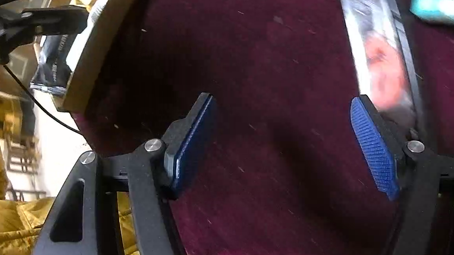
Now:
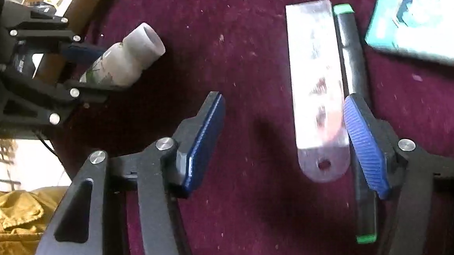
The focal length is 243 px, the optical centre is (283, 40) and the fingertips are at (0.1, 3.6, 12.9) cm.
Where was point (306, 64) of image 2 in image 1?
[363, 36]
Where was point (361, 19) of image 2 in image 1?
out of view
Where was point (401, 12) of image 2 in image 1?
out of view
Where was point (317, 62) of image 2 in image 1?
[373, 34]
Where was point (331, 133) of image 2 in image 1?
[392, 95]
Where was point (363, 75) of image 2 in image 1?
[414, 43]
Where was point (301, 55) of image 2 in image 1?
[357, 28]
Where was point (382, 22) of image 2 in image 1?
out of view
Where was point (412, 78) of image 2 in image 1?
[453, 44]
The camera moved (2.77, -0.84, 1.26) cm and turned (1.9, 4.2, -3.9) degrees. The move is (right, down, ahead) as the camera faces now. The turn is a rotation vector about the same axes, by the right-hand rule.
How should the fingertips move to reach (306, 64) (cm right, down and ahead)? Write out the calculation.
Match in image 1: (363, 36)
Lens distortion: too large to triangulate
Depth by eye ≈ 14.0 cm
Right of the camera = (x - centre x) × depth / focal length = (306 - 283) × 14.0 / 243 = 1.3 cm
Down from the camera = (y - centre y) × depth / focal length = (64 - 40) × 14.0 / 243 = 1.4 cm
From the fingertips = (right, down, depth) - fingertips = (1.3, 1.4, 14.0) - (0.1, 3.6, 12.9) = (1.2, -2.2, 1.1) cm
Between the fingers? no
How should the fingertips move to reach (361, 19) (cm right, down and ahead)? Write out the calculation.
Match in image 1: out of view, so can't triangulate
Depth by eye ≈ 15.7 cm
Right of the camera ≈ 5.3 cm
Down from the camera ≈ -1.4 cm
From the fingertips = (right, down, depth) - fingertips = (5.3, -1.4, 15.7) - (0.1, 3.6, 12.9) = (5.2, -5.0, 2.8) cm
Between the fingers? no
